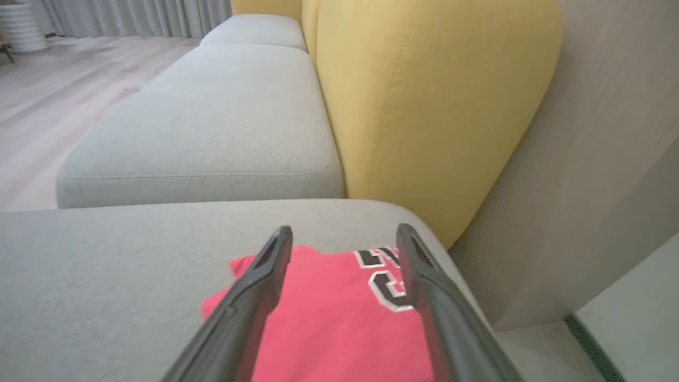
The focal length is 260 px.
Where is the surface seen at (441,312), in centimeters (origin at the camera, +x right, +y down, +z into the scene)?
(2.7, 2.7, 6.9)

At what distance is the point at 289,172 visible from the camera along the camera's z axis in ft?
1.67

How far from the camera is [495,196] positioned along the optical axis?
0.57 m

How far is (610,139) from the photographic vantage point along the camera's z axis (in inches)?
14.09

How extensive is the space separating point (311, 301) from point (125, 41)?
3659 millimetres

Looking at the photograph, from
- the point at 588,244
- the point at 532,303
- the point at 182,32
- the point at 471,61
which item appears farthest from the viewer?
the point at 182,32

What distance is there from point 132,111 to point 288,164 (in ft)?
1.34

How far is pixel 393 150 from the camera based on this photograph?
17.87 inches

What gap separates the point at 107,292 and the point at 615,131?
2.154 ft

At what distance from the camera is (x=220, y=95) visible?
2.215 feet

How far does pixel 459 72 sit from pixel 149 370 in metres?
0.49

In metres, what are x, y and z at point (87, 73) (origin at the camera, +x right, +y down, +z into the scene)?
(-1.795, -0.989, 1.765)

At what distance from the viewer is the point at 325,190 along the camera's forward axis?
0.54 meters

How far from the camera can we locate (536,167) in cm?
47.7

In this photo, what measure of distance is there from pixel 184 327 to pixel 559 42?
1.991 feet

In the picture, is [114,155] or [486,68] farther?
[114,155]

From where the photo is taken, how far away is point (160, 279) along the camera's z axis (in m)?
0.27

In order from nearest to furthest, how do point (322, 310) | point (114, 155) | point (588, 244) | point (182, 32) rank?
point (322, 310) → point (588, 244) → point (114, 155) → point (182, 32)

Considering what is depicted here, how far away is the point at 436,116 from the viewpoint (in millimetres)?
414

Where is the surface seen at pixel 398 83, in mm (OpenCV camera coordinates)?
(88, -193, 388)

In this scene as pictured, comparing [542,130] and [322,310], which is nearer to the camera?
[322,310]

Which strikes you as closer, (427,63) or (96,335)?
(96,335)

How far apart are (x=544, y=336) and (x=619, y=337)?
153mm
